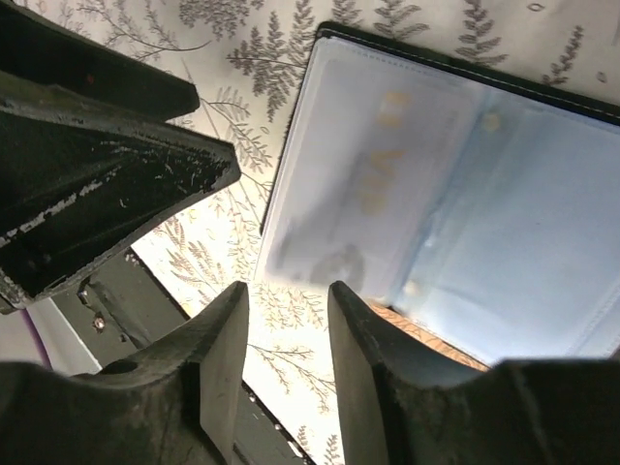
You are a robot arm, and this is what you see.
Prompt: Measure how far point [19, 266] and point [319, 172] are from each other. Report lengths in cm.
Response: around 12.1cm

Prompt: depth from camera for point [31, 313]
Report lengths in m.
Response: around 0.384m

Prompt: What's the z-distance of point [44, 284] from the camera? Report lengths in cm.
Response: around 12.6cm

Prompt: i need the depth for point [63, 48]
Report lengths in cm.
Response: around 16.3cm

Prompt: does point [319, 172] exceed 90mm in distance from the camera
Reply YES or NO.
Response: YES

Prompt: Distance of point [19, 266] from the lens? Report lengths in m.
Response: around 0.121m

